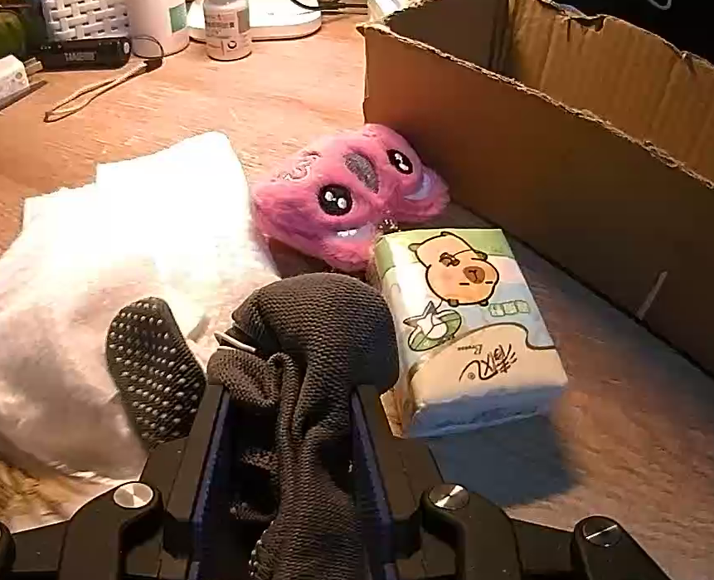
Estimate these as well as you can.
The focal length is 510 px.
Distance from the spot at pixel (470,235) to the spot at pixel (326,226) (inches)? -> About 1.9 inches apart.
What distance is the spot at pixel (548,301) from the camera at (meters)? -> Its depth is about 0.182 meters.
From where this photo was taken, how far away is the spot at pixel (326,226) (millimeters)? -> Its depth is about 171 millimeters.
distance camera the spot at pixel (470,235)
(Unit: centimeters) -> Somewhere near 16.6 centimeters.
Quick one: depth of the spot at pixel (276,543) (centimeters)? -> Maybe 10.0 centimeters.
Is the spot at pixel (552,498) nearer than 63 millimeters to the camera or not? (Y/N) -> N
